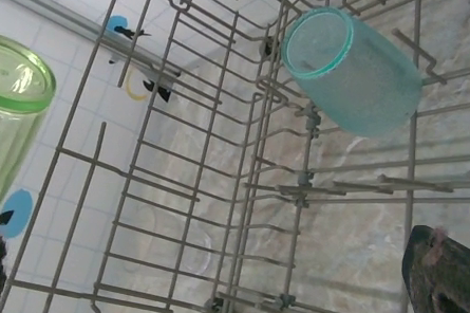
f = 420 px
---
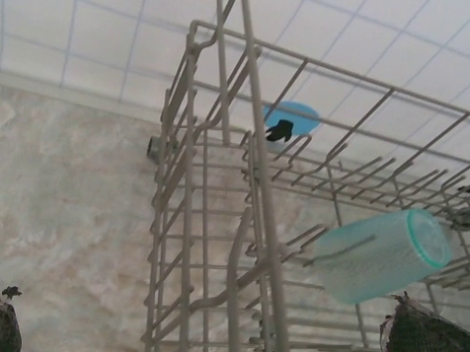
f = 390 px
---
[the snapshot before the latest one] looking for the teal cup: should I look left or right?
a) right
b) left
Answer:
a
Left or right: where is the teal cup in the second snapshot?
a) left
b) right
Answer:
b
